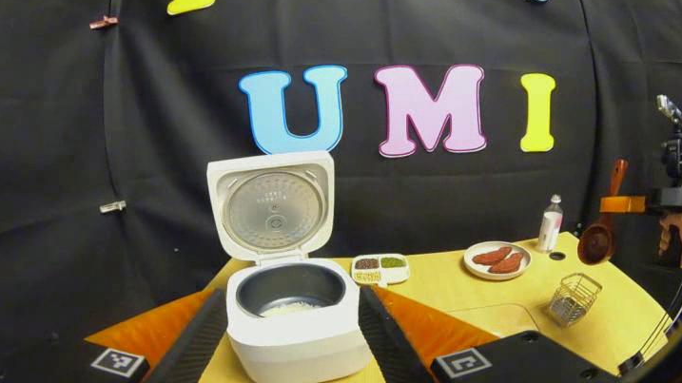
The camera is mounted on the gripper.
From the look of it, the white rice cooker at 297,337 is 37.6 centimeters from the camera.
The real-world distance between the spot at pixel 258,54 and the spot at pixel 203,149 is approximately 39.6 centimeters.
The depth of the spot at pixel 203,149 is 90.8 centimeters.
Relative to the spot at pixel 313,268, the spot at pixel 384,249 is further back by 40.3 centimeters.
From where the picture was taken, the spot at pixel 255,370 is about 38.6 centimeters away.
The distance from the camera to the spot at pixel 57,36 is 50.2 centimeters.
The spot at pixel 66,211 is at a depth of 62.7 centimeters.
